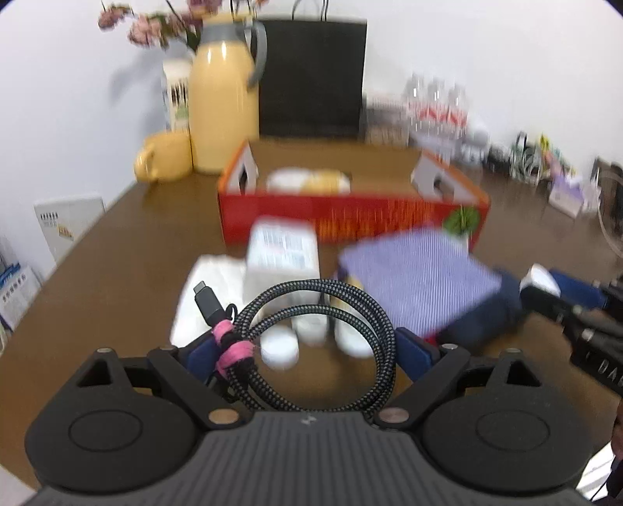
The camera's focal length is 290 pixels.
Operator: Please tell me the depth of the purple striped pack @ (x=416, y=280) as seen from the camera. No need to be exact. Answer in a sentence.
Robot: In this image, the depth of the purple striped pack @ (x=416, y=280) is roughly 22 centimeters.
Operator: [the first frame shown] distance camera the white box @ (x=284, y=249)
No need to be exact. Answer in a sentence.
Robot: The white box @ (x=284, y=249) has a depth from the camera of 26 centimeters.
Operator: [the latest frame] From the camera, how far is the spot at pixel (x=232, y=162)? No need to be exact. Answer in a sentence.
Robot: Looking through the camera, the spot at pixel (x=232, y=162) is about 36 centimeters away.
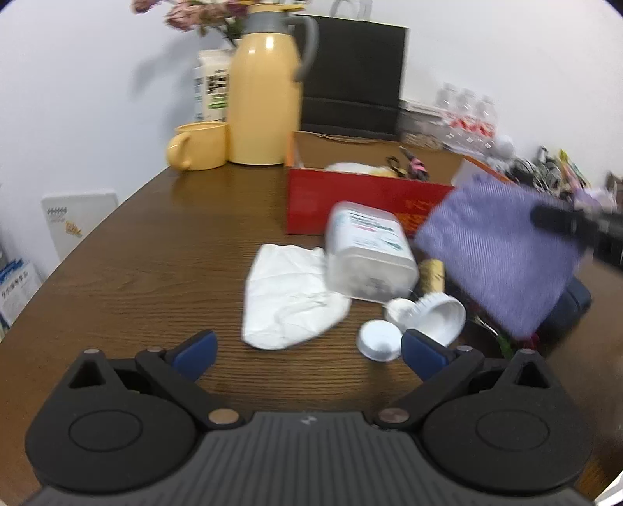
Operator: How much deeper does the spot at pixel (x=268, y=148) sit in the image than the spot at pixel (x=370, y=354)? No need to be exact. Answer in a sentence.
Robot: From the camera, the spot at pixel (x=268, y=148) is more distant than the spot at pixel (x=370, y=354) by 31 centimeters.
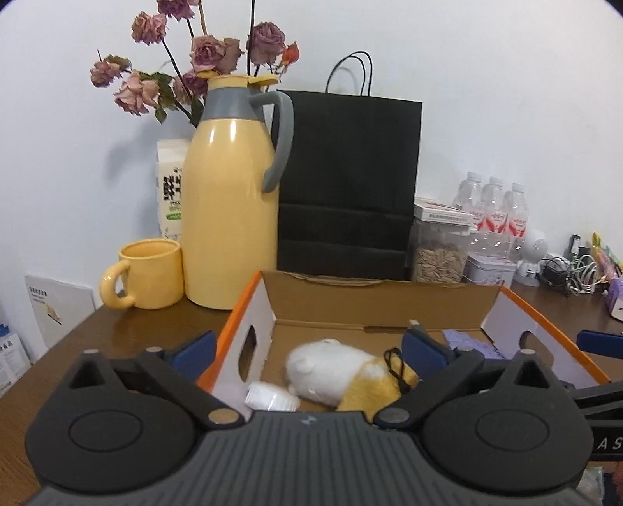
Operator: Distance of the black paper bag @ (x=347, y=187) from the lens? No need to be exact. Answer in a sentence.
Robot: From the look of it, the black paper bag @ (x=347, y=187) is 47 centimeters from the camera.
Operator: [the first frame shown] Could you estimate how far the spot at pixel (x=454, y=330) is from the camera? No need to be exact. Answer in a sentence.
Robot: The estimated depth of the spot at pixel (x=454, y=330) from the camera is 21 centimeters.
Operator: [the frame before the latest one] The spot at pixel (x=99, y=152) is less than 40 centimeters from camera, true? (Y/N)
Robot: N.
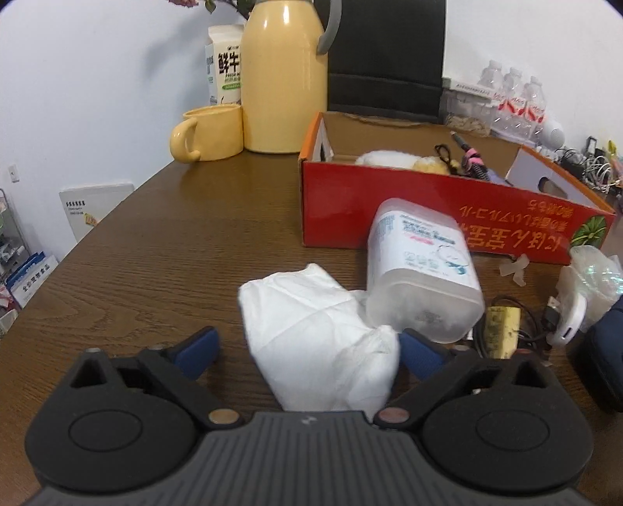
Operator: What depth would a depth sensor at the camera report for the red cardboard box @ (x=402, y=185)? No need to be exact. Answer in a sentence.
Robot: The camera is separated from the red cardboard box @ (x=402, y=185) by 18 centimeters.
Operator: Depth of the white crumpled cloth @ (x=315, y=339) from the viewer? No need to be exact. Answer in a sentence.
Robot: In this image, the depth of the white crumpled cloth @ (x=315, y=339) is roughly 15 centimeters.
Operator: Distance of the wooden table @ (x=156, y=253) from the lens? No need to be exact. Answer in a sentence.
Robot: The wooden table @ (x=156, y=253) is at a depth of 23 centimeters.
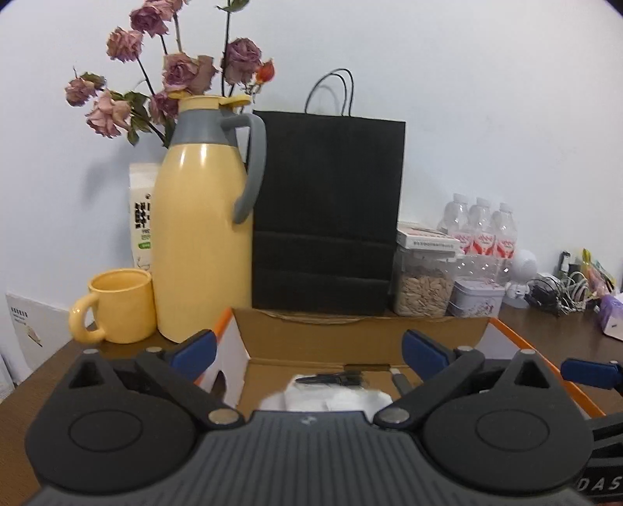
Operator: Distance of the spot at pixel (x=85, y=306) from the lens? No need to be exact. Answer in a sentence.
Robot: The spot at pixel (x=85, y=306) appears at a camera distance of 27 centimeters.
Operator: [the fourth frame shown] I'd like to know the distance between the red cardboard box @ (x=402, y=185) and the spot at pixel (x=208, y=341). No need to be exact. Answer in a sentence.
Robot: The red cardboard box @ (x=402, y=185) and the spot at pixel (x=208, y=341) sit about 15 centimeters from each other.
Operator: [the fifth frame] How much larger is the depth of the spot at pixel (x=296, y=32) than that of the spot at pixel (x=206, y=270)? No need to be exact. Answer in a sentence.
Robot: The distance from the camera to the spot at pixel (x=296, y=32) minus the distance to the spot at pixel (x=206, y=270) comes out to 14 centimeters.
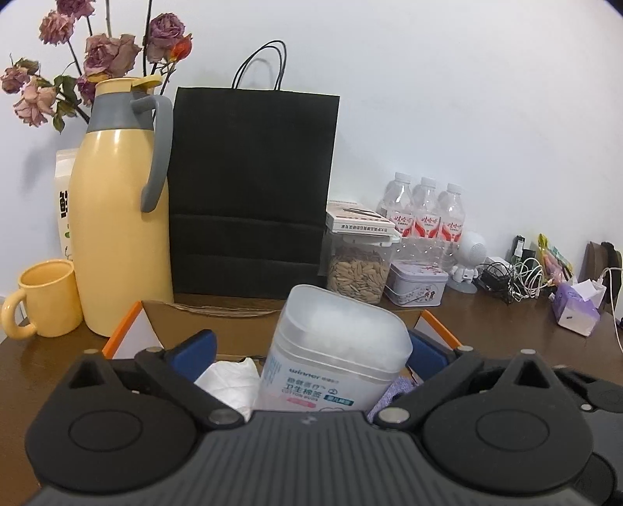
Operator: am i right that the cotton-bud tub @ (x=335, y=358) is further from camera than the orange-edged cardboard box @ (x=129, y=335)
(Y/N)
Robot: N.
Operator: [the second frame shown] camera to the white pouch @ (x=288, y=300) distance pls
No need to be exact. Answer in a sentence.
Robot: From the lens, the white pouch @ (x=288, y=300) is about 20 centimeters away.
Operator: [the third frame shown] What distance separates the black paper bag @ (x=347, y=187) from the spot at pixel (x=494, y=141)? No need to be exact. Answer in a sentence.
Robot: As the crow flies, the black paper bag @ (x=347, y=187) to the spot at pixel (x=494, y=141) is 39 centimeters.
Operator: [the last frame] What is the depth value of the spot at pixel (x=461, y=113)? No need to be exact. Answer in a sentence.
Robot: The spot at pixel (x=461, y=113) is at a depth of 52 centimeters.
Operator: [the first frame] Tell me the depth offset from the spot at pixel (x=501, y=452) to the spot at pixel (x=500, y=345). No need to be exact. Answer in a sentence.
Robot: The distance from the camera to the spot at pixel (x=500, y=345) exceeds that to the spot at pixel (x=501, y=452) by 19 centimeters.
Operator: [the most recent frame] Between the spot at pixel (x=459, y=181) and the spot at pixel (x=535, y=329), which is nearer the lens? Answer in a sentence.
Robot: Of the spot at pixel (x=535, y=329) and the spot at pixel (x=459, y=181), the camera is closer to the spot at pixel (x=535, y=329).
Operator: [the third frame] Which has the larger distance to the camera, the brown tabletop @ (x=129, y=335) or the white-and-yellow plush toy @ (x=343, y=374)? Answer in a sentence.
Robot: As for the brown tabletop @ (x=129, y=335) and the white-and-yellow plush toy @ (x=343, y=374), the farther away is the brown tabletop.
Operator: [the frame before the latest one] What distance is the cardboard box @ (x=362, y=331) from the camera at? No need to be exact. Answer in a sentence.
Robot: Relative to the camera, the cardboard box @ (x=362, y=331) sits at a depth of 32 centimeters.
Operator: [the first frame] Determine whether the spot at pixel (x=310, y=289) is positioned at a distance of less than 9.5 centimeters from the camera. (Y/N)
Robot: N.
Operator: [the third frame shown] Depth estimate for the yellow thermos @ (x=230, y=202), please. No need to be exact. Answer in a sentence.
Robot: Along the camera's viewing axis, the yellow thermos @ (x=230, y=202) is 34 centimeters out.
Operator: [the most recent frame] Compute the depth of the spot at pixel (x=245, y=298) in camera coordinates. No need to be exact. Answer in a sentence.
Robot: The camera depth at the spot at pixel (x=245, y=298) is 46 centimeters.
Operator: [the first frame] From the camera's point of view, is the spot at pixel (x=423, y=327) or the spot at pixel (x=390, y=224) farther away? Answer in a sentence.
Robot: Between the spot at pixel (x=390, y=224) and the spot at pixel (x=423, y=327), the greater distance from the camera belongs to the spot at pixel (x=390, y=224).
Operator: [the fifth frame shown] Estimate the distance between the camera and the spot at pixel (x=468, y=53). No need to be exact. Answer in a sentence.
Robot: Measured from the camera, the spot at pixel (x=468, y=53) is 46 centimeters away.
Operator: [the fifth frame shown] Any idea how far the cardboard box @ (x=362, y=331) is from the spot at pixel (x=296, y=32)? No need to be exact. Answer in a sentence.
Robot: The segment joining the cardboard box @ (x=362, y=331) and the spot at pixel (x=296, y=32) has a length of 58 centimeters.
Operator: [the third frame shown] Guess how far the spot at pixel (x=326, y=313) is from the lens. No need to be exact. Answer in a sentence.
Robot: The estimated depth of the spot at pixel (x=326, y=313) from the camera is 35 centimeters.
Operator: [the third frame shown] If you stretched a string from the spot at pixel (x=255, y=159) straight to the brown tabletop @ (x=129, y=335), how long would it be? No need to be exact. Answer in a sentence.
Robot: The distance separating the spot at pixel (x=255, y=159) and the brown tabletop @ (x=129, y=335) is roughly 27 centimeters.
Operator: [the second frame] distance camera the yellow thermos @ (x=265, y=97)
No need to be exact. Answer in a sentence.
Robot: The image puts the yellow thermos @ (x=265, y=97) at a depth of 43 centimeters.
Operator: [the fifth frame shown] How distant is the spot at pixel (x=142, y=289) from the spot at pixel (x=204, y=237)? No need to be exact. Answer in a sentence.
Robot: The distance separating the spot at pixel (x=204, y=237) and the spot at pixel (x=142, y=289) is roughly 11 centimeters.
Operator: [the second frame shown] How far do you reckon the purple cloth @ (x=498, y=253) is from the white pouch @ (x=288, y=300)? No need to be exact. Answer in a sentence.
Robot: Measured in 3D, the distance from the purple cloth @ (x=498, y=253) to the white pouch @ (x=288, y=300) is 16 centimeters.
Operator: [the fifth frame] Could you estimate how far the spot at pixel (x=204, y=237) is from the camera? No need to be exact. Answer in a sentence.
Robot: The spot at pixel (x=204, y=237) has a depth from the camera of 31 centimeters.
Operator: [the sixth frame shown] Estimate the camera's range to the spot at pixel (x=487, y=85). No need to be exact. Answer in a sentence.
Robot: The camera depth at the spot at pixel (x=487, y=85) is 50 centimeters.
